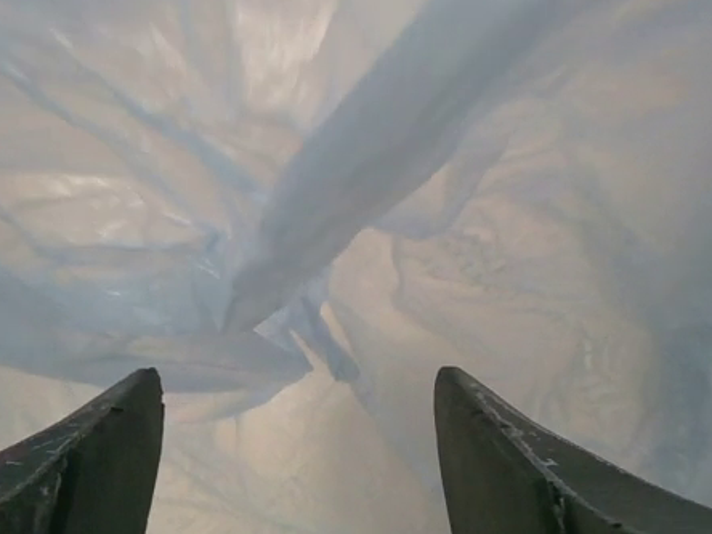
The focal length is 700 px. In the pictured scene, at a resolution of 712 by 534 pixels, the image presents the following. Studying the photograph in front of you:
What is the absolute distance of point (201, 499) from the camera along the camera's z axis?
0.361 meters

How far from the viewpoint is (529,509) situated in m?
0.087

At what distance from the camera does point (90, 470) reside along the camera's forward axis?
3.79 inches

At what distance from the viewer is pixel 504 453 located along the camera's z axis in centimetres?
9.9

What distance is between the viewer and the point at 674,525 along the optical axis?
0.233 ft

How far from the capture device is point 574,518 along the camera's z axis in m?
0.076

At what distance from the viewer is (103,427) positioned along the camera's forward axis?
104 mm

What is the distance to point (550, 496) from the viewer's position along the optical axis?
0.272 ft
